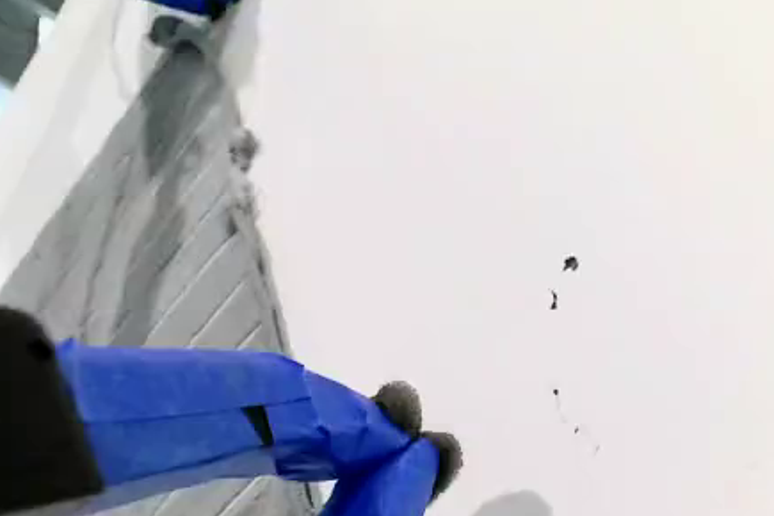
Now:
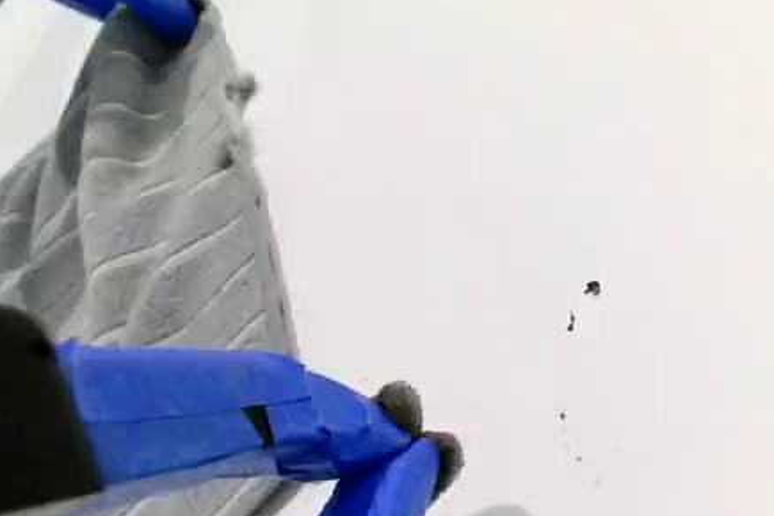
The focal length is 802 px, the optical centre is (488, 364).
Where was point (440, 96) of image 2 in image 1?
[403, 106]
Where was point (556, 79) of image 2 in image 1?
[510, 68]
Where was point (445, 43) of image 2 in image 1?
[402, 54]
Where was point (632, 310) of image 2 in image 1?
[610, 278]
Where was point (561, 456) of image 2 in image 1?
[559, 433]
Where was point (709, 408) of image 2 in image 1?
[695, 361]
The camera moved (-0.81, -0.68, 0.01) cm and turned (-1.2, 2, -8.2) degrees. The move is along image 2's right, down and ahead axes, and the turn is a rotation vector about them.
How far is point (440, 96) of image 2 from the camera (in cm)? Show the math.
Same point in image 1: (403, 106)
Lens distortion: small
Without the rotation = (403, 106) rotated by (1.2, -2, 8.2) degrees = (413, 75)
Shift in x = 413 - 440 = -27 px
Pixels from centre = 413 - 488 = -75 px
Depth = (focal length · move right - pixels from centre · move ahead) / shift = (802 · (-0.81) - (-75) · 0.01) / (-27) = (-649.62 - (-0.75)) / (-27) = -648.87 / (-27) = 24.0 cm
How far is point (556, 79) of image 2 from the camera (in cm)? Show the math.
Same point in image 1: (510, 68)
Lens distortion: small
Without the rotation = (510, 68) rotated by (1.2, -2, 8.2) degrees = (526, 53)
Shift in x = 526 - 556 = -30 px
Pixels from centre = 526 - 488 = 38 px
Depth = (focal length · move right - pixels from centre · move ahead) / shift = (802 · (-0.81) - 38 · 0.01) / (-30) = (-649.62 - 0.38) / (-30) = -650 / (-30) = 21.7 cm
